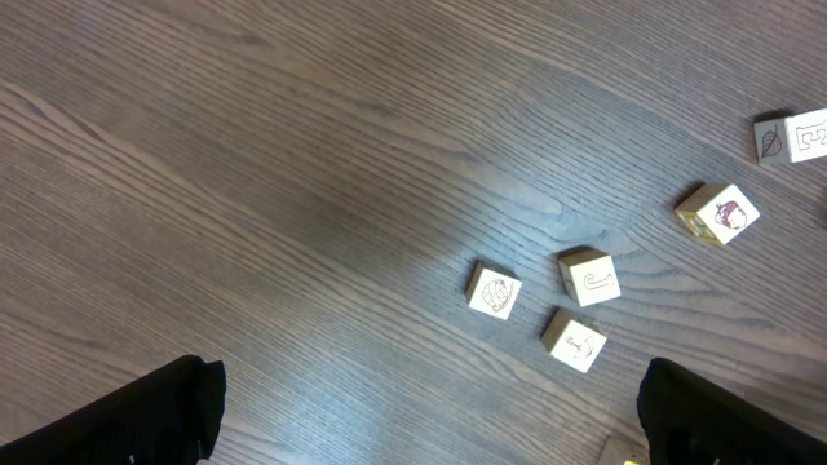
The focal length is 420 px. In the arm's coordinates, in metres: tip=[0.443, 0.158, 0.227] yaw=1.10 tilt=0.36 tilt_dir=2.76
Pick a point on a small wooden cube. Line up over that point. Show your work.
Small wooden cube: at (573, 341)
Going straight down, the gripper lands at: (425, 248)
Offset right in the picture ≈ 0.106 m
Offset up in the picture ≈ -0.061 m
Picture right, in the arm's axes = (cos(yaw), sin(yaw)) = (cos(1.10), sin(1.10)) = (0.454, 0.891)
Picture up, in the arm's axes = (-sin(yaw), cos(yaw)) = (-0.891, 0.454)
Move = offset right × picture right + offset up × picture up = 0.106 × (0.454, 0.891) + (-0.061) × (-0.891, 0.454) = (0.102, 0.067) m
Target = tip + move = (0.443, 0.158) + (0.102, 0.067) = (0.545, 0.225) m
Distance to move = √(0.102² + 0.067²) = 0.122 m
Lined up already (within 0.02 m)? 0.122 ≥ 0.02, so no
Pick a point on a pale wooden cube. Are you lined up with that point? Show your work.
Pale wooden cube: at (791, 137)
Going straight down, the gripper lands at: (425, 248)
Offset right in the picture ≈ 0.239 m
Offset up in the picture ≈ 0.081 m
Picture right, in the arm's axes = (cos(yaw), sin(yaw)) = (cos(1.10), sin(1.10)) = (0.454, 0.891)
Picture up, in the arm's axes = (-sin(yaw), cos(yaw)) = (-0.891, 0.454)
Move = offset right × picture right + offset up × picture up = 0.239 × (0.454, 0.891) + 0.081 × (-0.891, 0.454) = (0.036, 0.250) m
Target = tip + move = (0.443, 0.158) + (0.036, 0.250) = (0.479, 0.408) m
Distance to move = √(0.036² + 0.250²) = 0.253 m
Lined up (within 0.02 m)? 0.253 ≥ 0.02, so no
